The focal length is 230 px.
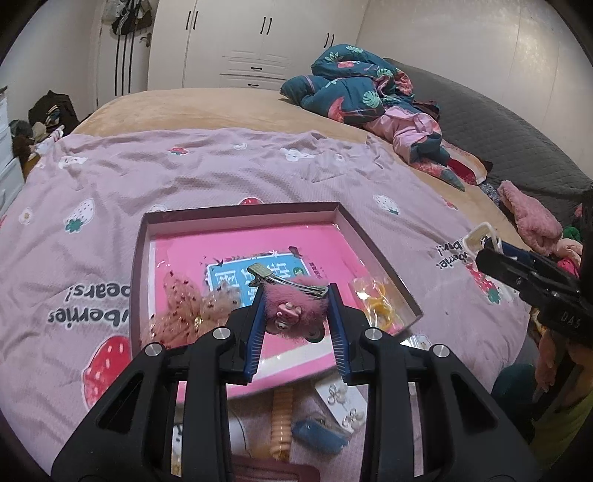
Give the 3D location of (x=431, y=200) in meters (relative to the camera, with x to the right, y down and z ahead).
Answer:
(0.374, -0.098, 0.548)

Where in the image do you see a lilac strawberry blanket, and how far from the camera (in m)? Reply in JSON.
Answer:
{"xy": [222, 167], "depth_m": 0.406}

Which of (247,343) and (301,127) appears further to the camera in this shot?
(301,127)

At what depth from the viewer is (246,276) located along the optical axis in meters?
0.26

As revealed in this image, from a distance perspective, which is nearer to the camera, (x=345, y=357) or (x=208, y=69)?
(x=345, y=357)

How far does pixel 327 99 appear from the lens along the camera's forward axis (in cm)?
104.0

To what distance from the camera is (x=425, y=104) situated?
1326mm

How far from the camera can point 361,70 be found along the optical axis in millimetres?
994

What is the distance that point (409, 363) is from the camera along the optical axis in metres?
0.06

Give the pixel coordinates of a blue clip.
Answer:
(318, 437)

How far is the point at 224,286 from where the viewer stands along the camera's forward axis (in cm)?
21.8

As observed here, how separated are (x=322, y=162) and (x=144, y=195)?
40.7 centimetres

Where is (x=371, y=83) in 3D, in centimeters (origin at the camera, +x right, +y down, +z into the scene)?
(40.3, -81.9, 97.3)

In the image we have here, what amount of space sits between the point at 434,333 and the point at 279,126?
76.6 centimetres

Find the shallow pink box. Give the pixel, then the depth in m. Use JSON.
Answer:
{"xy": [237, 252], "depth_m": 0.287}

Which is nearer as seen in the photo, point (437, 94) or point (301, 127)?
point (301, 127)

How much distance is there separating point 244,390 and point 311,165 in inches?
18.11

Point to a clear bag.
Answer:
(376, 300)

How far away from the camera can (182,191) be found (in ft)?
1.10

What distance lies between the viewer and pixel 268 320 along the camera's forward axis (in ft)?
0.39

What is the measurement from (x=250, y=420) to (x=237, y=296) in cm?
12.4

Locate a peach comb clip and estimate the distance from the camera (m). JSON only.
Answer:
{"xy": [280, 423], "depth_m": 0.142}

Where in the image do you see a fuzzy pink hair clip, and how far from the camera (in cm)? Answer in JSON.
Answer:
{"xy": [292, 303], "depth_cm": 11.8}
